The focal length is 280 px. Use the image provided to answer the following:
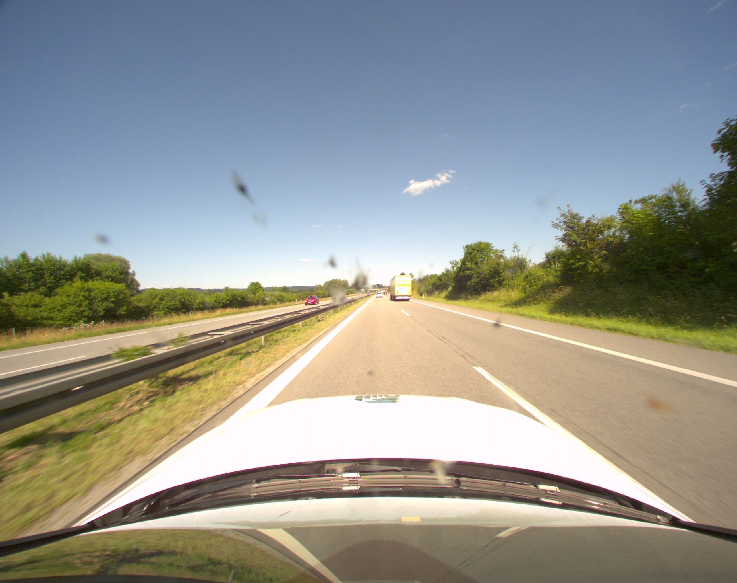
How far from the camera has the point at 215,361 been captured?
5.97 meters

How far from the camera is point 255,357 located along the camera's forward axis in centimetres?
630

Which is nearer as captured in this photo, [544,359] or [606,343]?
[544,359]

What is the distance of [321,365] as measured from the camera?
5790 mm

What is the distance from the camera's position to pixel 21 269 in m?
59.6

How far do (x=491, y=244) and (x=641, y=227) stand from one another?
21832mm

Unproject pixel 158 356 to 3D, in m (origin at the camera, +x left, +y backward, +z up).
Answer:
(2.99, -3.82, -0.91)

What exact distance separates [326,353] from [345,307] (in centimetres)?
2052

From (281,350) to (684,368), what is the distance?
27.8 ft

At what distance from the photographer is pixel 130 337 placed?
1298 centimetres

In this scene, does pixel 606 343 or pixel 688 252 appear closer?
pixel 606 343

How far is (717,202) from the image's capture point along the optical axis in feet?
32.2

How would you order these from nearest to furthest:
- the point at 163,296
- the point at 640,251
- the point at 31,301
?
the point at 640,251 < the point at 31,301 < the point at 163,296

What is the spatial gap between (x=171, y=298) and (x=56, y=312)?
11553 millimetres

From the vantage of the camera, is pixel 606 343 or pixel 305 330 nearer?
pixel 606 343

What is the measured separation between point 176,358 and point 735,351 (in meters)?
11.7

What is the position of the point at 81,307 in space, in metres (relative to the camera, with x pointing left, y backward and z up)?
(24.76, -23.34, -1.47)

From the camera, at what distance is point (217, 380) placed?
4742 mm

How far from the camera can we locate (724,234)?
31.5 ft

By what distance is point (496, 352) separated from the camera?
6734mm

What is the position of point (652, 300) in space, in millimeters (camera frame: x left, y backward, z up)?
(-12159, -11999, -457)

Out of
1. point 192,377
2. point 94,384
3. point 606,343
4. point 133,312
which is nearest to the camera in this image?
point 94,384

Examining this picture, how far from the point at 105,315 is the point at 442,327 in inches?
1238
